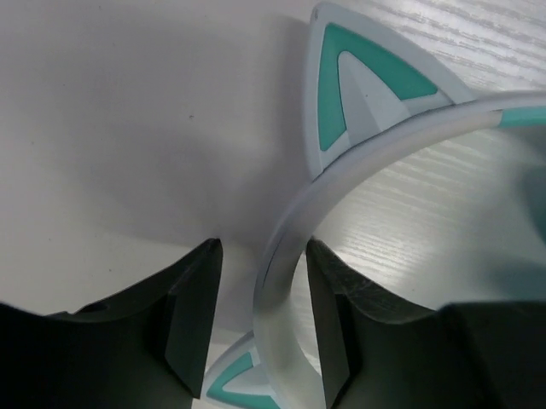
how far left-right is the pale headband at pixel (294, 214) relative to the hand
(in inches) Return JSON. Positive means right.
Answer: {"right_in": 0.5}
